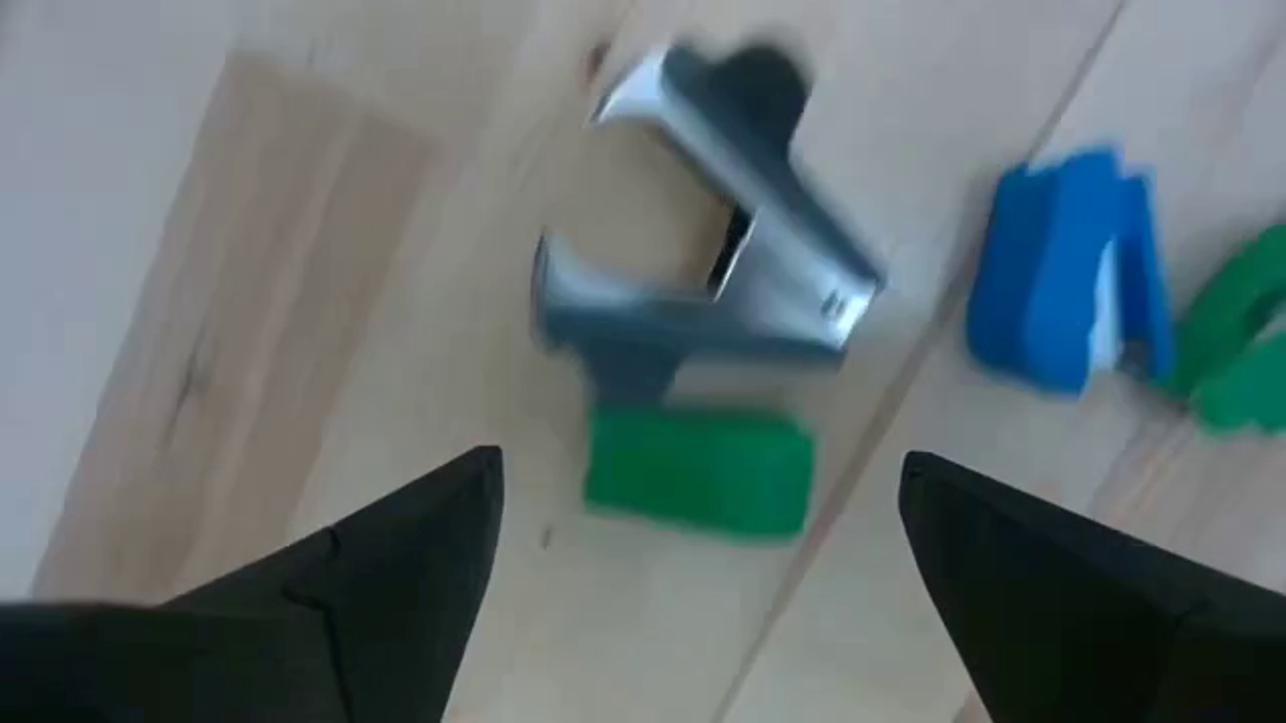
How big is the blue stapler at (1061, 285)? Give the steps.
True span ≈ 3.6 cm
Edges: (1042, 170), (1079, 392)
Span in the image = √((1079 − 1042)² + (392 − 170)²) = 225 px
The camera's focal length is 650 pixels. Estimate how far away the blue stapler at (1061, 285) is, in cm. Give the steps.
Depth = focal length × true span / span in the image = 650 × 3.6 / 225 = 10.4 cm
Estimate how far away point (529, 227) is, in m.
0.115
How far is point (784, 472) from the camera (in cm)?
10.2
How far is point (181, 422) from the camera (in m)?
0.119
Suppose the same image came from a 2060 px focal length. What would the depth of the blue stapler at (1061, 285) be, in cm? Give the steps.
Depth = focal length × true span / span in the image = 2060 × 3.6 / 225 = 33.0 cm
